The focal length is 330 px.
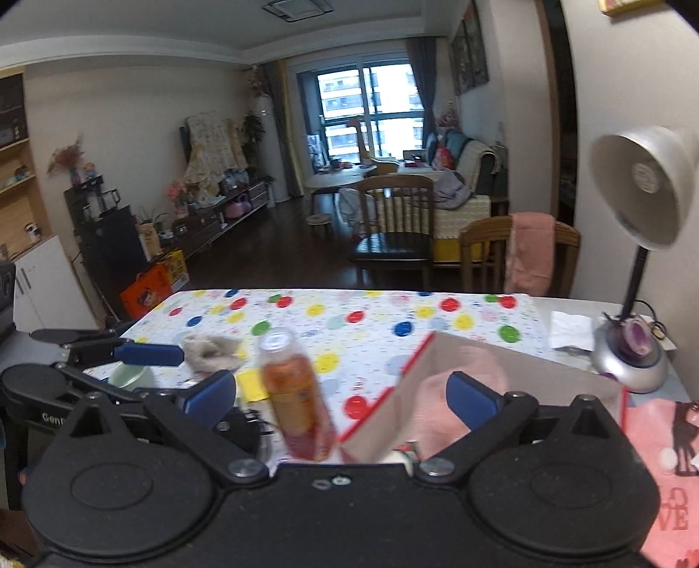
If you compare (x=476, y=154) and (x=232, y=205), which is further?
(x=232, y=205)

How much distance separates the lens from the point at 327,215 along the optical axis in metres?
3.319

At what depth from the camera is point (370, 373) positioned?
1.705 ft

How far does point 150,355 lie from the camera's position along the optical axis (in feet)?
0.730

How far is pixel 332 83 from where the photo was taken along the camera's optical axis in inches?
164.02

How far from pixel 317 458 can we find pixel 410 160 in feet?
14.618

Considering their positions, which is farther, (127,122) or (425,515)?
(127,122)

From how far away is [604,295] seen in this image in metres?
0.737

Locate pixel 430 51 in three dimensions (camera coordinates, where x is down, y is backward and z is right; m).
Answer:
(-3.426, -3.450, 1.197)

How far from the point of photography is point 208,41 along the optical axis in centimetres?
280.0

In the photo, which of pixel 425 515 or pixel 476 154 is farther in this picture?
pixel 476 154

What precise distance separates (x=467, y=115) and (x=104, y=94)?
3724 mm

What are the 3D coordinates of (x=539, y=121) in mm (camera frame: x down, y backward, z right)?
(-1082, -1508, 1191)

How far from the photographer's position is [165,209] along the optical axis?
2970 mm

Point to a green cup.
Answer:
(131, 378)

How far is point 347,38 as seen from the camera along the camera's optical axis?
10.676ft

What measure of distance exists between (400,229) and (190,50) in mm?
3270

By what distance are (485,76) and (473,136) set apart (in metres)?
0.982

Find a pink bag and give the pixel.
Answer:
[669, 472]
